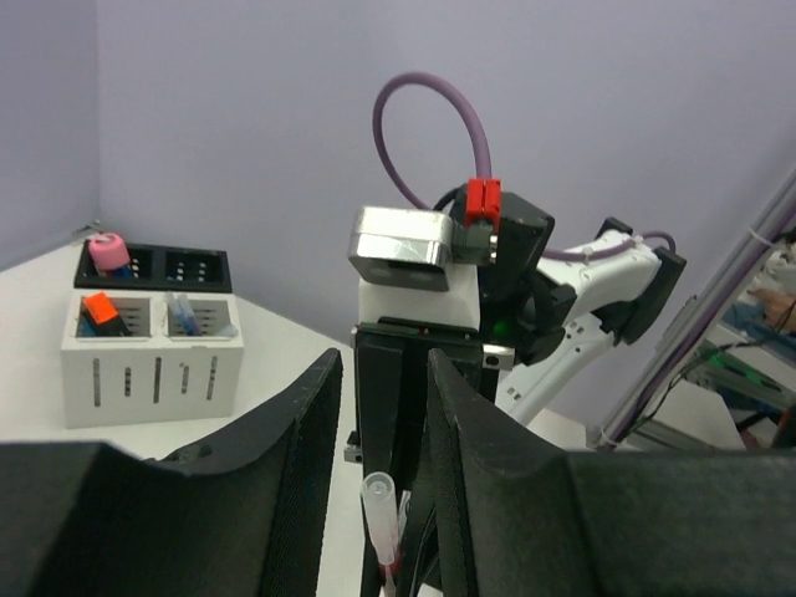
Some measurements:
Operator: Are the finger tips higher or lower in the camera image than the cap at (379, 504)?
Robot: higher
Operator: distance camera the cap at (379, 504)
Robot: 19.9 centimetres
